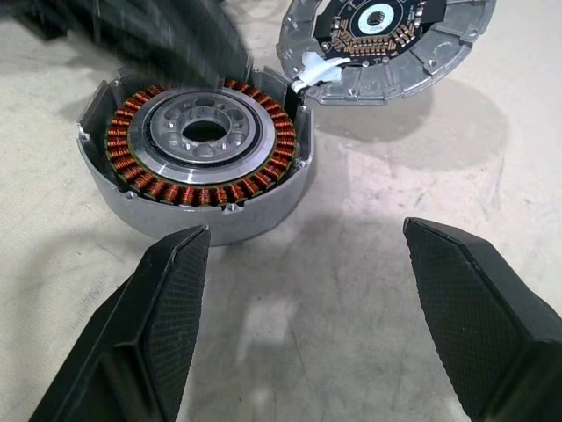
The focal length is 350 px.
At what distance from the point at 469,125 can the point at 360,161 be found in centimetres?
6.6

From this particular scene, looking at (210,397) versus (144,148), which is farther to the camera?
(144,148)

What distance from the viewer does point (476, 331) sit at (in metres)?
0.066

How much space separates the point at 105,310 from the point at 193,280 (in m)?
0.026

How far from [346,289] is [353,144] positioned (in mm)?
68

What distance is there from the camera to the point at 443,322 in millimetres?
80

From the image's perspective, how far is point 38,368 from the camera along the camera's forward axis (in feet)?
0.295

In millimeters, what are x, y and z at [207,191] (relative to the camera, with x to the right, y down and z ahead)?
(-21, -6, 106)

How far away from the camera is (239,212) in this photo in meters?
0.098

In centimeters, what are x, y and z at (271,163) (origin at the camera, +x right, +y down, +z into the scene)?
(-0.2, -1.6, 11.6)

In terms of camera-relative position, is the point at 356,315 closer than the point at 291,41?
Yes

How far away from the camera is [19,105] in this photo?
140 millimetres

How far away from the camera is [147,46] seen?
0.328 feet

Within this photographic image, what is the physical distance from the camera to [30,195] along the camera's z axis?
0.119 m

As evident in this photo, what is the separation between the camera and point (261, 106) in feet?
0.412

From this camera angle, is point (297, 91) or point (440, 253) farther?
point (297, 91)

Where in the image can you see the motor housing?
[205,146]

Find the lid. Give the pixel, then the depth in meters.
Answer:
(387, 45), 0.116 meters
